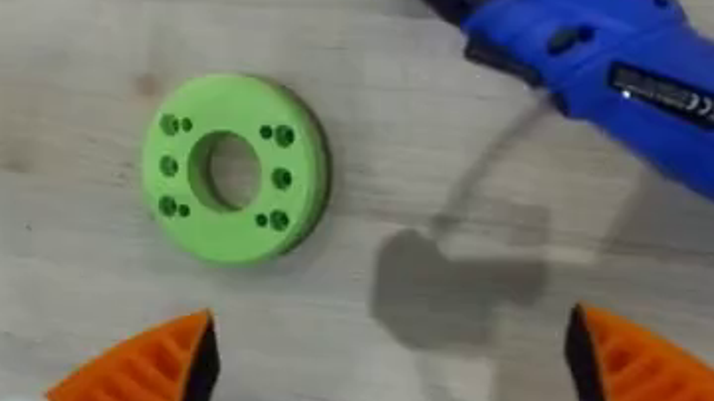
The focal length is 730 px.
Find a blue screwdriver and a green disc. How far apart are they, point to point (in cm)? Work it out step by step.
Blue screwdriver: at (592, 36), depth ≈ 25.8 cm
Green disc: at (221, 106), depth ≈ 33.5 cm
Difference across the image ≈ 14.8 cm
Depth difference = 33.5 - 25.8 = 7.7 cm
Total distance = √(difference across the image² + depth difference²) = √(14.8² + 7.7²) = 16.7 cm
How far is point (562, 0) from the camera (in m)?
0.261
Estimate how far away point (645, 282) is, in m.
0.319
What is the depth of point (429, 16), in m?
0.321
